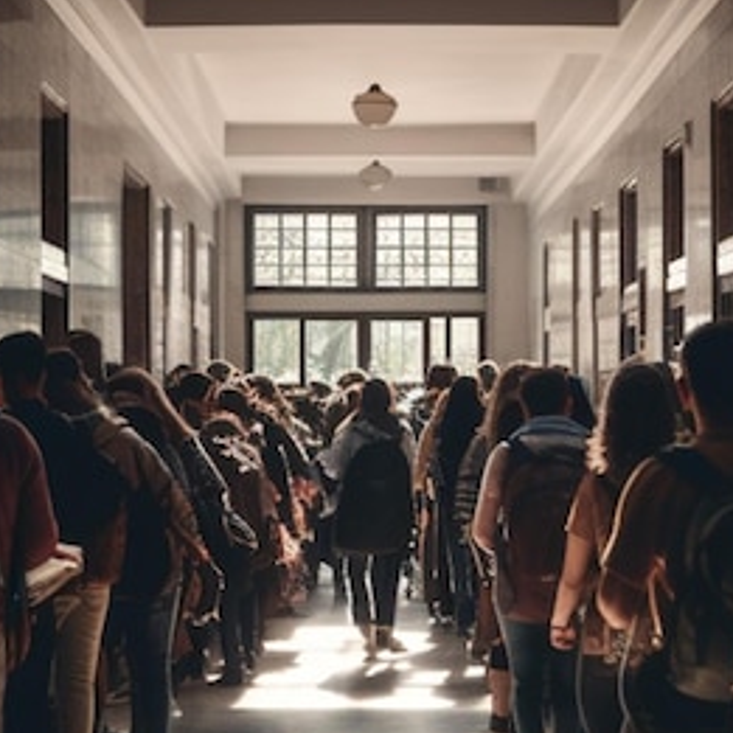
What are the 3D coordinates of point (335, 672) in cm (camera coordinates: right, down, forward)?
(-15, 152, 966)

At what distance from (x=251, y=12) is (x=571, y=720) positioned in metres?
5.68

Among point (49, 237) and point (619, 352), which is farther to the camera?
point (619, 352)

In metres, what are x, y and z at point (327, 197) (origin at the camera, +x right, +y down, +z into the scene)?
(-0.41, -1.77, 20.60)

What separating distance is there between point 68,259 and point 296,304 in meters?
11.3

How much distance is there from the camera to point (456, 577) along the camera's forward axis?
10616mm

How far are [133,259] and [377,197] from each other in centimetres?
802

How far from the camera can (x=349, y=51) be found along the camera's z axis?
13.1 m

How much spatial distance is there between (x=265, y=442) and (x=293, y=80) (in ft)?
19.8

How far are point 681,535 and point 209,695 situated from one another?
5.98 metres

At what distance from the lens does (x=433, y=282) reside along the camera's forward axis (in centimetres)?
2103

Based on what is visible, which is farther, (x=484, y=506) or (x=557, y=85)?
(x=557, y=85)

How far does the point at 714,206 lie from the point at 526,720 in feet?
12.7

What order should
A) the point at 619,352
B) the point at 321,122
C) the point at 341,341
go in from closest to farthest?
the point at 619,352
the point at 321,122
the point at 341,341

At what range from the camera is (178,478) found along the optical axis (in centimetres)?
686

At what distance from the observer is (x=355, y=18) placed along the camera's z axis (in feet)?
36.1

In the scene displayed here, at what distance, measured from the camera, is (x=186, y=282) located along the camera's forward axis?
15983 millimetres

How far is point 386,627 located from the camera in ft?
33.6

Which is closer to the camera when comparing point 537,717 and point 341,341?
point 537,717

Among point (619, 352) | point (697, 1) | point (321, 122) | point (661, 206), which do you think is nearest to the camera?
point (697, 1)

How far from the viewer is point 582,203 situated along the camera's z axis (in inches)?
599

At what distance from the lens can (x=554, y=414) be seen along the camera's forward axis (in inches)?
231

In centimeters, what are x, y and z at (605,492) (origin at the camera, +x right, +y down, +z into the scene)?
(55, 29, 450)
